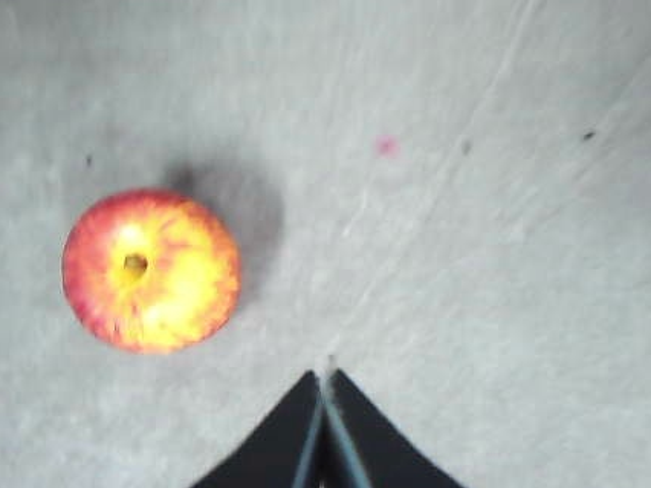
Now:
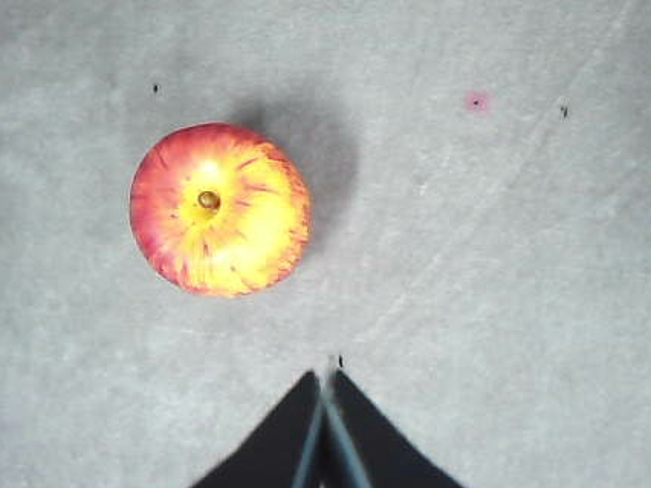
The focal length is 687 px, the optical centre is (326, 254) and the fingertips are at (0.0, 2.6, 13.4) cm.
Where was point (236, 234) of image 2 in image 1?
[163, 292]
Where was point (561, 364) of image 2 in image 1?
[491, 385]
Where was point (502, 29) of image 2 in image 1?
[401, 79]
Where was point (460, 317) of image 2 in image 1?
[393, 349]
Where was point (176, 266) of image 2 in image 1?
[108, 329]
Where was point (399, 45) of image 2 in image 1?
[310, 101]
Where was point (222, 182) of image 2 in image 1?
[146, 244]
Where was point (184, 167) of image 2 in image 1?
[109, 233]
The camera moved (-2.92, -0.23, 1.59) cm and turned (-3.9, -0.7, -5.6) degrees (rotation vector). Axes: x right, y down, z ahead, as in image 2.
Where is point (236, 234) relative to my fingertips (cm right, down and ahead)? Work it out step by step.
Match in image 1: (163, 292)
Lens distortion: small
Without the rotation = (163, 292) rotated by (3.9, 0.7, 5.6) degrees = (171, 230)
Parallax in x = 171 - 236 = -65 px
Pixels from centre = 171 - 326 = -155 px
Depth = (focal length * move right - pixels from centre * move ahead) / parallax = (687 * (-2.92) - (-155) * 1.59) / (-65) = (-2006.04 - (-246.45)) / (-65) = -1759.59 / (-65) = 27.1 cm
Right of the camera = (x - centre x) * depth / focal length = (236 - 326) * 27.1 / 687 = -3.6 cm
Down from the camera = (y - centre y) * depth / focal length = (234 - 254) * 27.1 / 687 = -0.8 cm
From the fingertips = (right, down, depth) - fingertips = (-3.6, -0.8, 27.1) - (0.0, 2.6, 13.4) = (-3.6, -3.4, 13.7) cm
If I closed now, would that point be between the fingertips? no
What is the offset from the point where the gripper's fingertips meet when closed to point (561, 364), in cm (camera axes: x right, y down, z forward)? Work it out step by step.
Match in image 1: (491, 385)
Lens distortion: small
Without the rotation = (491, 385) rotated by (3.9, 0.7, 5.6) degrees = (487, 353)
Parallax in x = 487 - 561 = -74 px
Pixels from centre = 487 - 326 = 161 px
Depth = (focal length * move right - pixels from centre * move ahead) / parallax = (687 * (-2.92) - 161 * 1.59) / (-74) = (-2006.04 - 255.99) / (-74) = -2262.03 / (-74) = 30.6 cm
Right of the camera = (x - centre x) * depth / focal length = (561 - 326) * 30.6 / 687 = 10.5 cm
Down from the camera = (y - centre y) * depth / focal length = (364 - 254) * 30.6 / 687 = 4.9 cm
From the fingertips = (right, down, depth) - fingertips = (10.5, 4.9, 30.6) - (0.0, 2.6, 13.4) = (10.5, 2.3, 17.2) cm
If I closed now, would that point be between the fingertips? no
